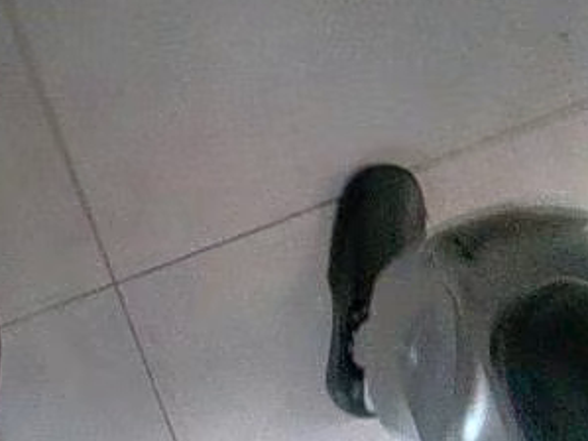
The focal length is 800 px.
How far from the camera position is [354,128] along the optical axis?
0.633 meters

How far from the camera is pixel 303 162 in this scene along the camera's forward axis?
634 millimetres

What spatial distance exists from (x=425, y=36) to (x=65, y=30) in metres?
0.280

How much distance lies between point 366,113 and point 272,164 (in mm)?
82

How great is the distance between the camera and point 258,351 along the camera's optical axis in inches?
25.29

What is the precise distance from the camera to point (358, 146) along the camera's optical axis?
63.4cm

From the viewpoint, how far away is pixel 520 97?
2.086ft

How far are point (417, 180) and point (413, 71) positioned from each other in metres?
0.083

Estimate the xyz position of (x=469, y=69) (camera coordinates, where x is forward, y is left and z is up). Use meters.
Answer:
(0.633, -0.131, 0.114)

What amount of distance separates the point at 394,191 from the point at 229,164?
13.0cm

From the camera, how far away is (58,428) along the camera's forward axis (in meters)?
0.641

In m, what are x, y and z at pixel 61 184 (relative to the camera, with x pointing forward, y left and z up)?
(0.630, 0.188, 0.030)

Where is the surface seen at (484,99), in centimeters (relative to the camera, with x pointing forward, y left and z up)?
(63.5, -14.4, 9.2)

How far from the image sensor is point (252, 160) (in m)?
0.633

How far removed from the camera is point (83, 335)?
63.7 centimetres

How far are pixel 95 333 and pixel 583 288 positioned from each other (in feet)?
1.896

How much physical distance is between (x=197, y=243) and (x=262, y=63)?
149mm

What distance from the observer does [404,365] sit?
13.22 inches
